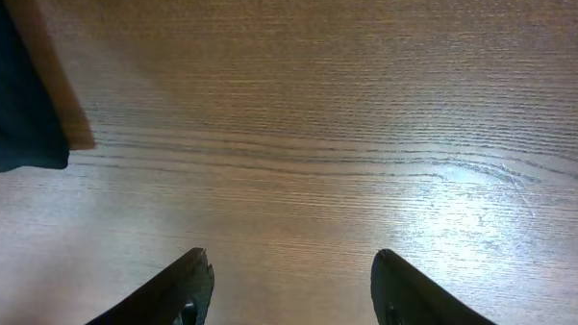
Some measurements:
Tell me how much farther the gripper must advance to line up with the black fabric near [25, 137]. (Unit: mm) Approximately 141 mm.
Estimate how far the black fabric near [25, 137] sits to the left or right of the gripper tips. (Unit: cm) Best guess: 19.9 cm left.
